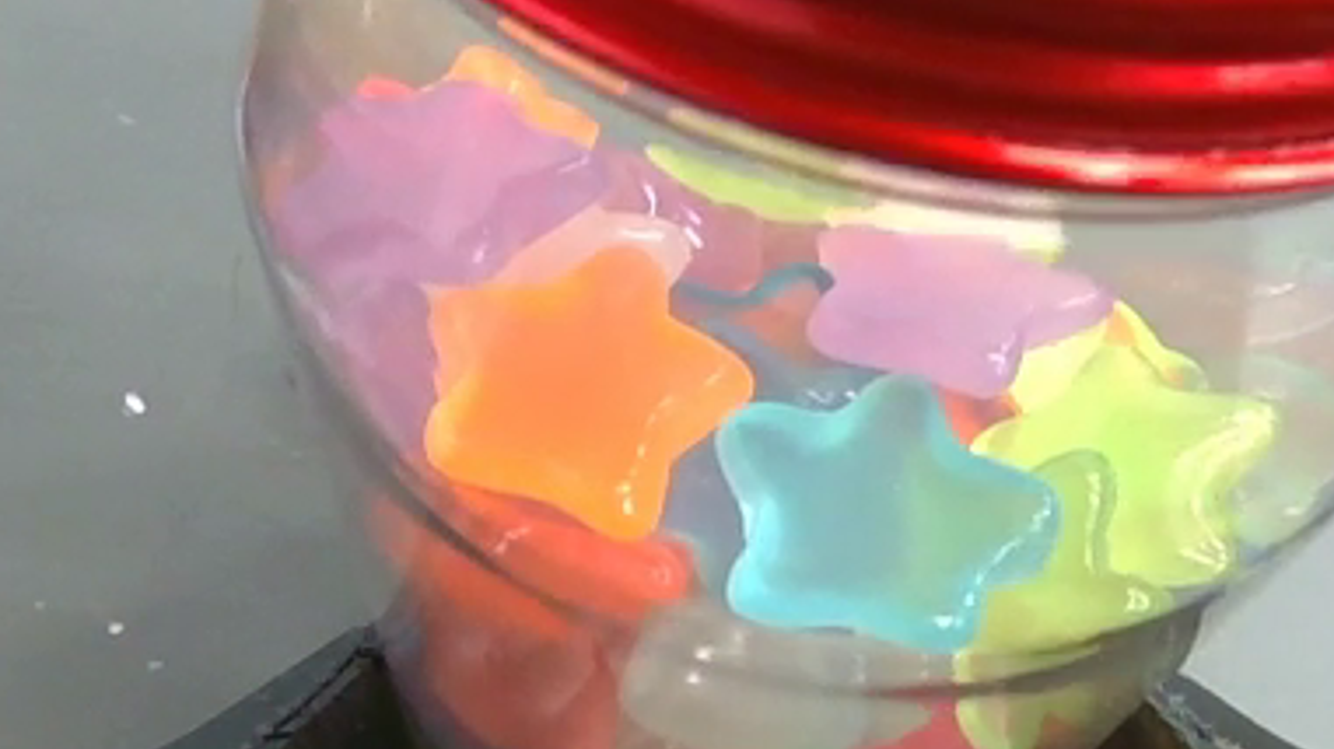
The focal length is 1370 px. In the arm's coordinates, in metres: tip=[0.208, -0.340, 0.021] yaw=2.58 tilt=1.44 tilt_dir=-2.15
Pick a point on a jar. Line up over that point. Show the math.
Jar: pixel (803, 467)
Going straight down, the gripper lands at: (722, 706)
Gap right in the picture ~ -0.004 m
Gap up in the picture ~ -0.019 m, ignoring height (the point only appears above the landing spot because of the viewpoint)
Picture right, in the arm's axes = (cos(yaw), sin(yaw)) = (cos(2.58), sin(2.58)) = (-0.846, 0.533)
Picture up, in the arm's axes = (-sin(yaw), cos(yaw)) = (-0.533, -0.846)
Move = gap right * picture right + gap up * picture up = -0.004 * (-0.846, 0.533) + (-0.019) * (-0.533, -0.846) = (0.014, 0.014) m
Target = tip + move = (0.208, -0.340) + (0.014, 0.014) = (0.222, -0.326) m
Distance to move = sqrt(0.014**2 + 0.014**2) = 0.01980 m
Lined up before the move (within 0.02 m)? 0.01980 < 0.02, so yes
